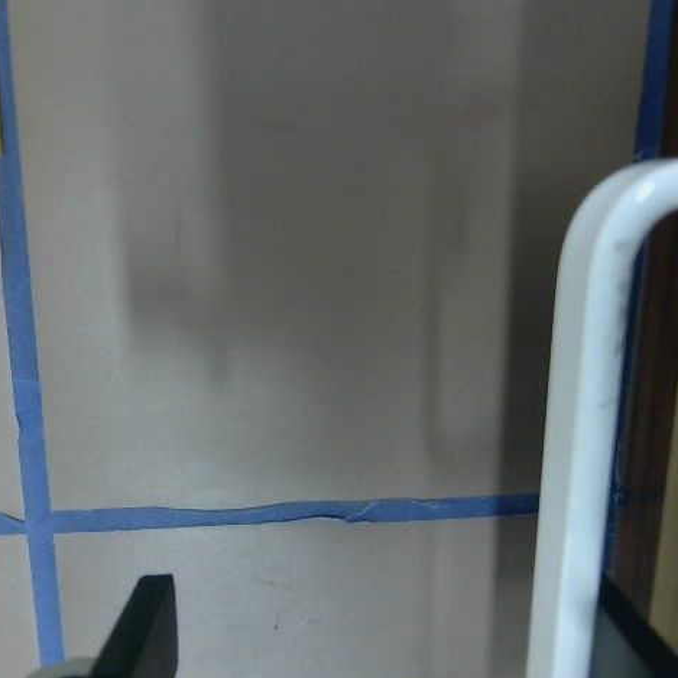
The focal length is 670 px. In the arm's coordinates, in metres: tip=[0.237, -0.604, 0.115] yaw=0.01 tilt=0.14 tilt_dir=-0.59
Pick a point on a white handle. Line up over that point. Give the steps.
White handle: at (615, 217)
Where the gripper would land: (310, 435)
Gap right in the image ~ 0.053 m
Gap up in the image ~ 0.086 m
Image right, in the arm's axes = (cos(yaw), sin(yaw)) = (cos(0.01), sin(0.01)) = (1.000, 0.010)
Image up, in the arm's axes = (-sin(yaw), cos(yaw)) = (-0.010, 1.000)
Move = gap right * image right + gap up * image up = 0.053 * (1.000, 0.010) + 0.086 * (-0.010, 1.000) = (0.052, 0.087) m
Target = tip + move = (0.237, -0.604) + (0.052, 0.087) = (0.289, -0.517) m
Length of the move = sqrt(0.052**2 + 0.087**2) = 0.101 m
Lined up already (within 0.02 m)? 0.101 >= 0.02, so no
